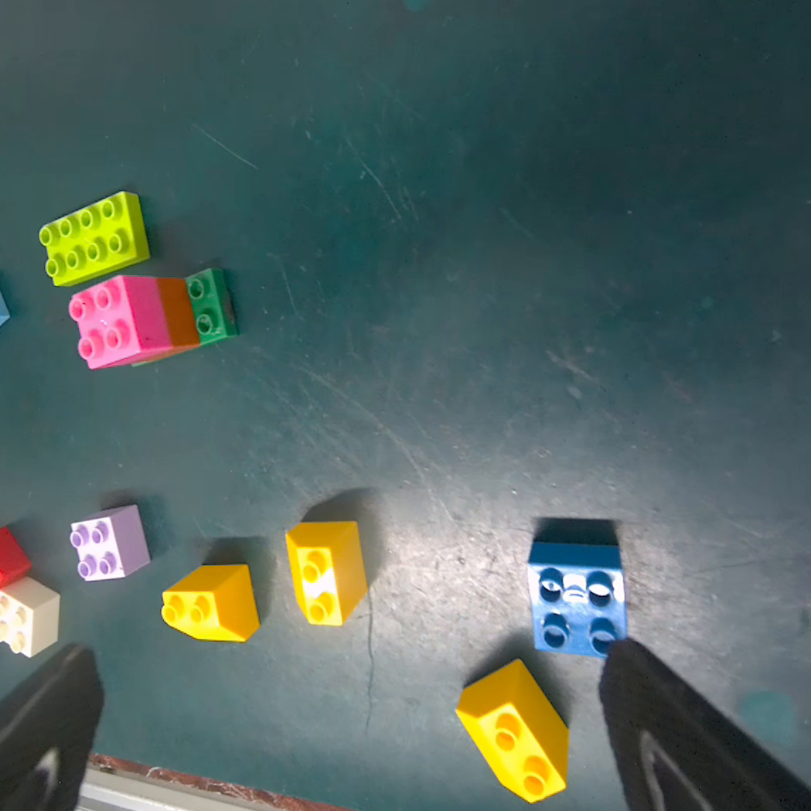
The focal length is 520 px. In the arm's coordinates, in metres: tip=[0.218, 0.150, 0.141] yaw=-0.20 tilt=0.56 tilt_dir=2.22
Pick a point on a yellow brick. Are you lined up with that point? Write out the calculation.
Yellow brick: at (510, 720)
Going straight down, the gripper lands at: (478, 483)
Error right in the picture ≈ 0.019 m
Error up in the picture ≈ -0.074 m
Picture right, in the arm's axes = (cos(yaw), sin(yaw)) = (cos(-0.20), sin(-0.20)) = (0.980, -0.199)
Picture up, in the arm's axes = (-sin(yaw), cos(yaw)) = (0.199, 0.980)
Move = error right × picture right + error up × picture up = 0.019 × (0.980, -0.199) + (-0.074) × (0.199, 0.980) = (0.004, -0.076) m
Goal = tip + move = (0.218, 0.150) + (0.004, -0.076) = (0.222, 0.074) m
Length of the move = √(0.004² + (-0.076)²) = 0.076 m
Lined up (within 0.02 m)? 0.076 ≥ 0.02, so no
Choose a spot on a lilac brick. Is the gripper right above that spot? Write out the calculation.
Lilac brick: at (108, 542)
Going straight down, the gripper lands at: (478, 483)
Error right in the picture ≈ -0.191 m
Error up in the picture ≈ -0.050 m
Picture right, in the arm's axes = (cos(yaw), sin(yaw)) = (cos(-0.20), sin(-0.20)) = (0.980, -0.199)
Picture up, in the arm's axes = (-sin(yaw), cos(yaw)) = (0.199, 0.980)
Move = error right × picture right + error up × picture up = -0.191 × (0.980, -0.199) + (-0.050) × (0.199, 0.980) = (-0.197, -0.011) m
Goal = tip + move = (0.218, 0.150) + (-0.197, -0.011) = (0.021, 0.139) m
Length of the move = √((-0.197)² + (-0.011)²) = 0.197 m
Lined up (within 0.02 m)? 0.197 ≥ 0.02, so no
